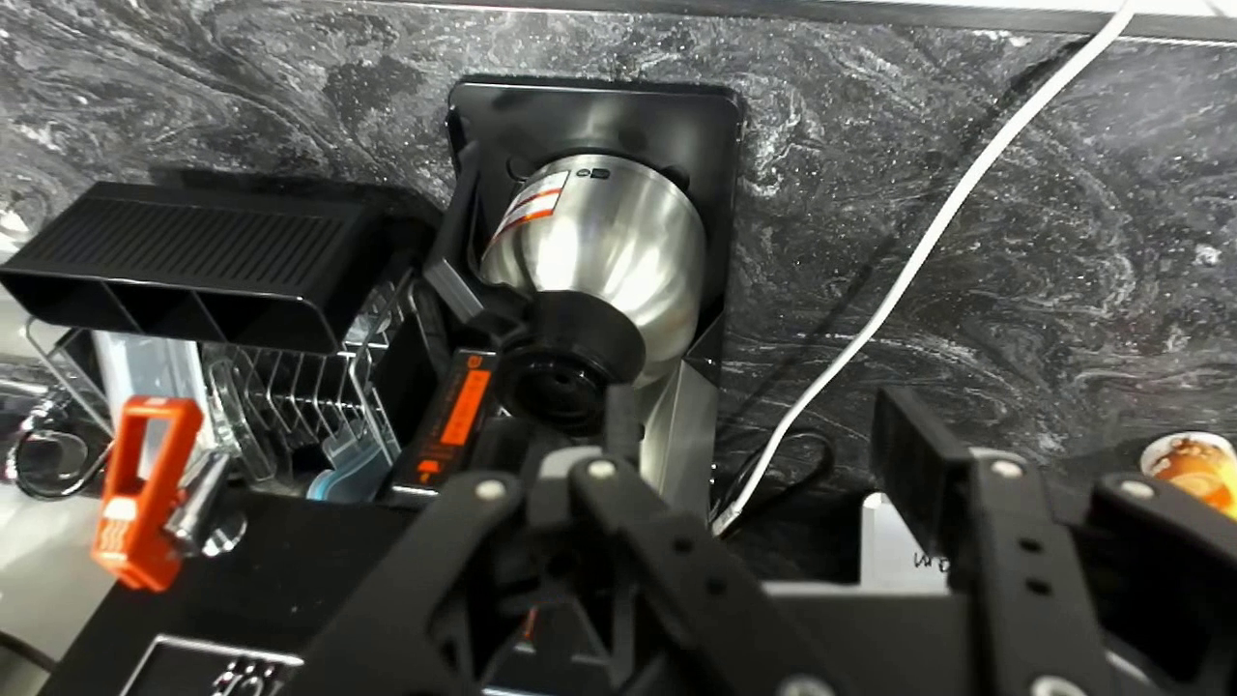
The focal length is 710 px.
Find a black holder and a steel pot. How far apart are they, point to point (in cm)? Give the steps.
Black holder: pixel (185, 261), depth ≈ 52.9 cm
Steel pot: pixel (618, 232), depth ≈ 49.6 cm
Offset across the image ≈ 32.4 cm
Depth offset = 52.9 − 49.6 = 3.3 cm
Distance = √(offset across the image² + depth offset²) = √(32.4² + 3.3²) = 32.6 cm
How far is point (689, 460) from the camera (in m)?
0.597
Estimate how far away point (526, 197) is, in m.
0.528
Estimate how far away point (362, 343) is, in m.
0.554
